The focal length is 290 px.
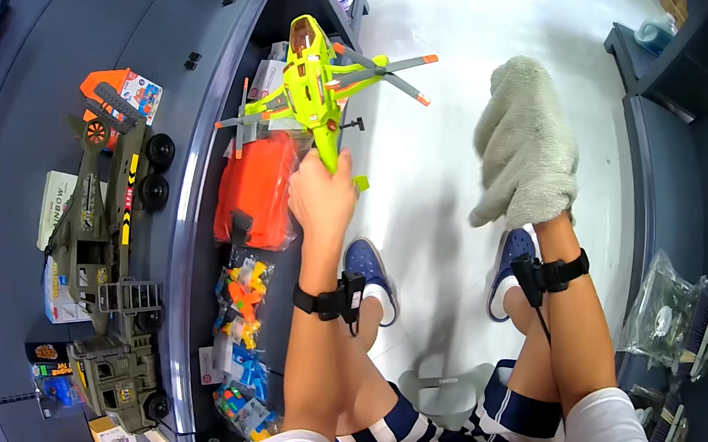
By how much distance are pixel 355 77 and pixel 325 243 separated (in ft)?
0.647

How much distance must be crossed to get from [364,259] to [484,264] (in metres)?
0.396

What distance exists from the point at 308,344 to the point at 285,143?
0.701 m

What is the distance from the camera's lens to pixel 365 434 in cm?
36.7

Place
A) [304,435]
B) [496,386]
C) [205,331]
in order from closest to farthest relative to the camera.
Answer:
[304,435], [496,386], [205,331]

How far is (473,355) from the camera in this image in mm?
836

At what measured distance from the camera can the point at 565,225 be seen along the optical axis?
0.838 feet

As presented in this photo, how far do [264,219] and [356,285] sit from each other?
56.1cm

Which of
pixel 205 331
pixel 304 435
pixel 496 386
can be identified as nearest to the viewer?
pixel 304 435

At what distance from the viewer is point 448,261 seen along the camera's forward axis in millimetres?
891

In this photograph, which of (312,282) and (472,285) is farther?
(472,285)

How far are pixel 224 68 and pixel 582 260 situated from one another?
66.6 centimetres

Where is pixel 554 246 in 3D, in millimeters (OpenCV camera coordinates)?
(222, 22, 262)

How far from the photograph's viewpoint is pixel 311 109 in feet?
1.159

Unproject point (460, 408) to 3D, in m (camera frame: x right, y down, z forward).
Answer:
(0.373, 0.637, 0.791)

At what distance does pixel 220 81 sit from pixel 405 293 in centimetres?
80.5

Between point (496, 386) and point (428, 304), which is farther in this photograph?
point (428, 304)

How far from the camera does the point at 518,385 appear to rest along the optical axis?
0.351m

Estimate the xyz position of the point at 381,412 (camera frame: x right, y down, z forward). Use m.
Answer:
(0.045, 0.304, 0.386)

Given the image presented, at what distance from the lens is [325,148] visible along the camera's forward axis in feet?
1.238

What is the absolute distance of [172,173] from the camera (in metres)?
0.458

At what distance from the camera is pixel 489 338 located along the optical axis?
83.6 cm

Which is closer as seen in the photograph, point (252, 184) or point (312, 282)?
point (312, 282)
